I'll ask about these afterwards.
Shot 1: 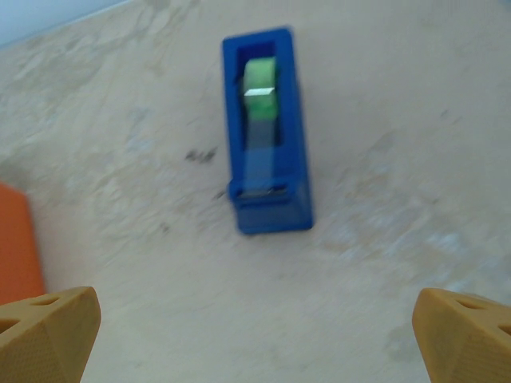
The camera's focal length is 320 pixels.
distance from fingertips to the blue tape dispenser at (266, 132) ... 14.3 cm
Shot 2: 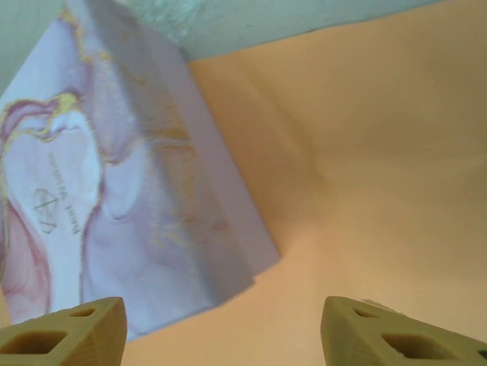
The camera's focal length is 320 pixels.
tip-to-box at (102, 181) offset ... 5.4 cm to the left, then 1.4 cm up, then 6.0 cm forward
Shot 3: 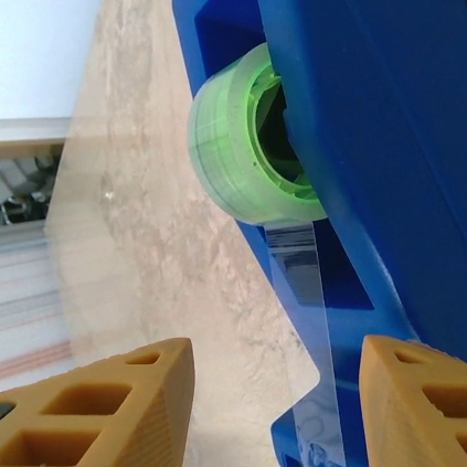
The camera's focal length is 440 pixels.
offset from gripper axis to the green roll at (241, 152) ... 0.8 cm to the left, then 3.9 cm up
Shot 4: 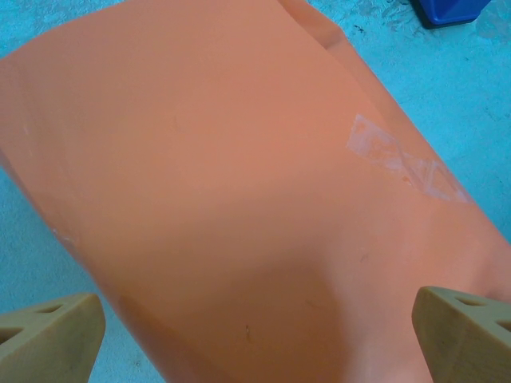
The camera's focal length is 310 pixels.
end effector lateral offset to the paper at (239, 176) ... 0.6 cm to the left
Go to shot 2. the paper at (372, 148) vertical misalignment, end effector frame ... 2.6 cm up
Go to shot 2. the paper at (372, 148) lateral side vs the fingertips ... Right
